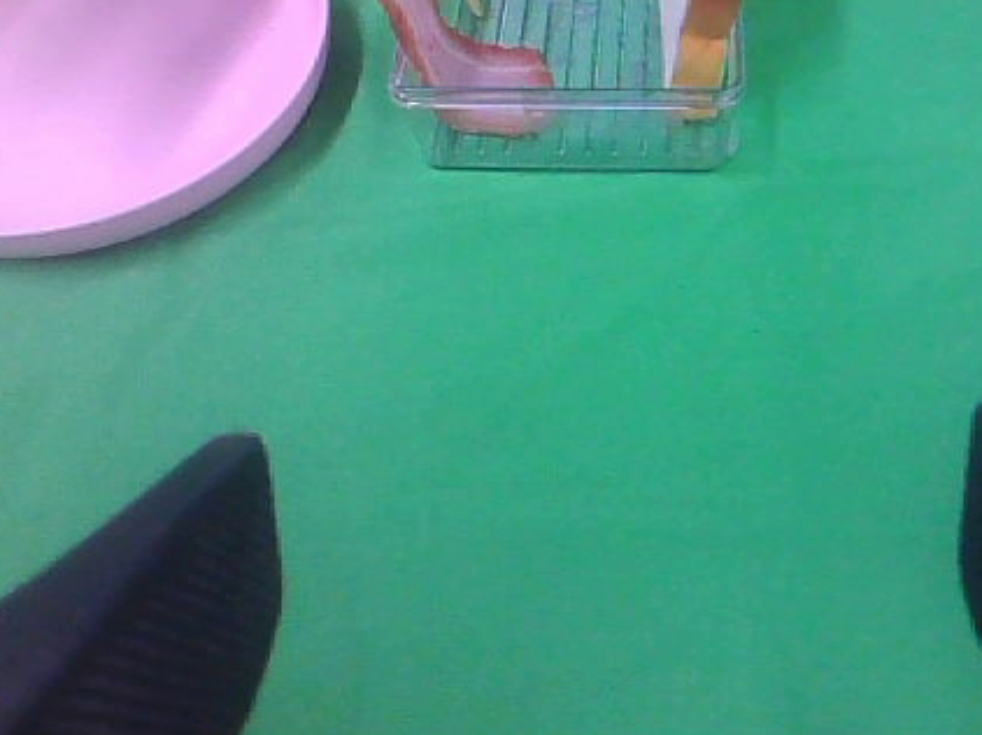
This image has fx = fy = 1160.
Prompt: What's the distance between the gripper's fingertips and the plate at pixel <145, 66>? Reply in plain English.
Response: I estimate 44.5 cm.

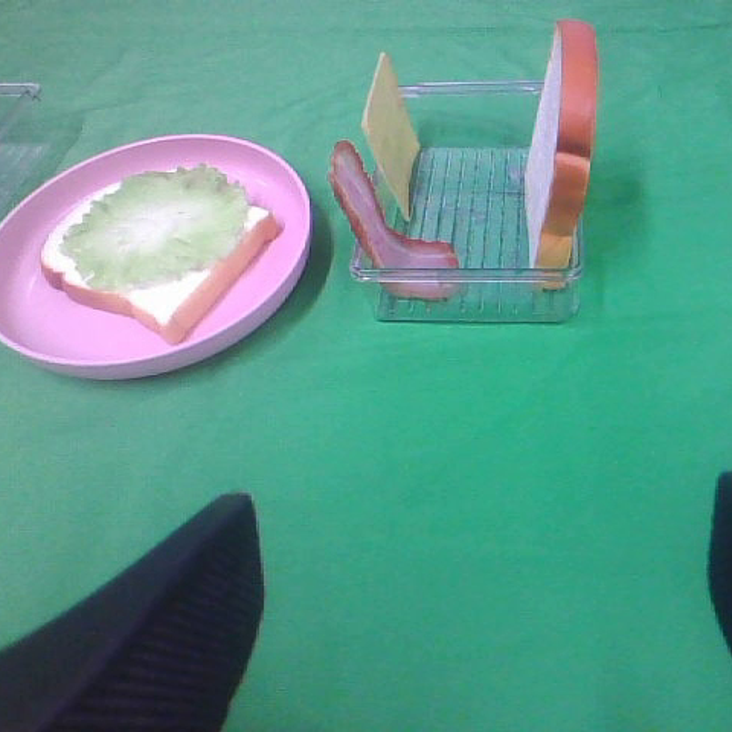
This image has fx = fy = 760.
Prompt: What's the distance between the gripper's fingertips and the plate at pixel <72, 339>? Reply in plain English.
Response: I estimate 42.7 cm.

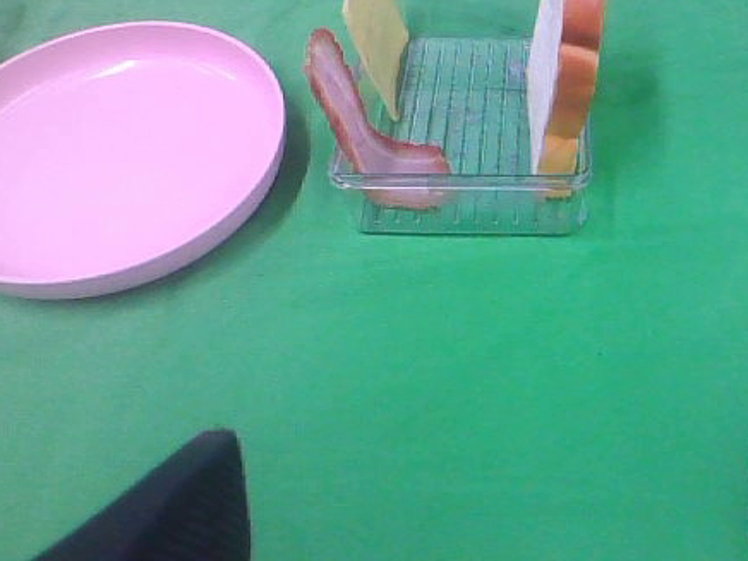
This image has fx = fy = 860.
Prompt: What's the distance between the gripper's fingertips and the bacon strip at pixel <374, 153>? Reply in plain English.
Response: I estimate 36.6 cm.

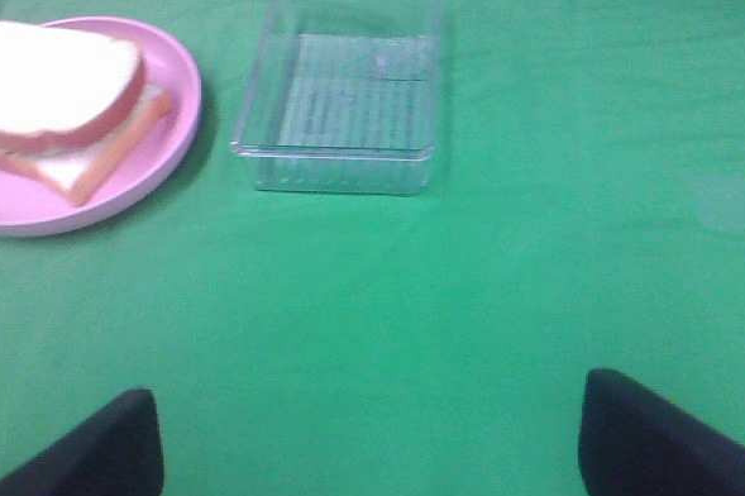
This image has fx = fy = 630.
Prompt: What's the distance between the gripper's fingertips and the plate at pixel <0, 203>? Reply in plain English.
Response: I estimate 42.0 cm.

